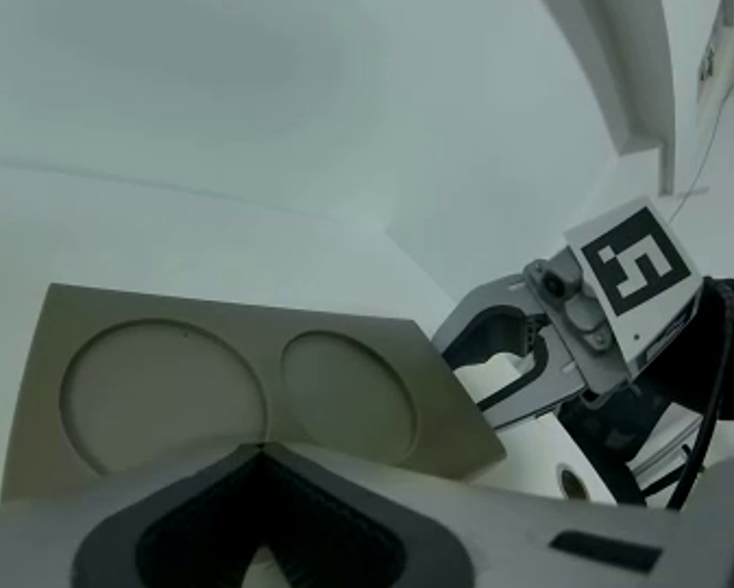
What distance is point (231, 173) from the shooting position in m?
0.414

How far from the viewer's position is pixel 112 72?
0.242 meters

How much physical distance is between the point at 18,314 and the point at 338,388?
21.1cm

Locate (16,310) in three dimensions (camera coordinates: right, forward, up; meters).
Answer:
(-0.223, 0.134, -0.013)

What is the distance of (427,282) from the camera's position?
58.1cm

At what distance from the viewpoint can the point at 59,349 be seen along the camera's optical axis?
3.41 inches

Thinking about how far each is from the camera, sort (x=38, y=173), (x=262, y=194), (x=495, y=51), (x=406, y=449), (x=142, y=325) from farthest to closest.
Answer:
(x=495, y=51)
(x=262, y=194)
(x=38, y=173)
(x=406, y=449)
(x=142, y=325)

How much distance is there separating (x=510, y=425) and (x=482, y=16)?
2.001 ft

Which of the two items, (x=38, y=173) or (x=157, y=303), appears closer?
(x=157, y=303)

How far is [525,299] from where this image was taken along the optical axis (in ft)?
0.827

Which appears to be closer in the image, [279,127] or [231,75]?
[231,75]

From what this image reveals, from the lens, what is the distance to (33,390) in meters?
0.070

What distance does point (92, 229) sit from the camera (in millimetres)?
229

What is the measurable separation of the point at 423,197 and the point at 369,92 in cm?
26.8

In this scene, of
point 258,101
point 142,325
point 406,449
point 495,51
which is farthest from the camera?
point 495,51

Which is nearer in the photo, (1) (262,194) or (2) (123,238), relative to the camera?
(2) (123,238)

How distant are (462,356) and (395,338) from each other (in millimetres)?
77

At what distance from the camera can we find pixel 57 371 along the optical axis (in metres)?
0.080

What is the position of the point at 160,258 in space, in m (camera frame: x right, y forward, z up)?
(-0.186, 0.257, 0.034)

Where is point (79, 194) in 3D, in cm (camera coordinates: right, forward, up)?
(-30.1, 25.4, 11.1)

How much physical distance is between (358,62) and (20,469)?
0.537 meters

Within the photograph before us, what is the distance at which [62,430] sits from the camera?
6.9cm

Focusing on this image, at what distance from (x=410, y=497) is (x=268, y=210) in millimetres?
465
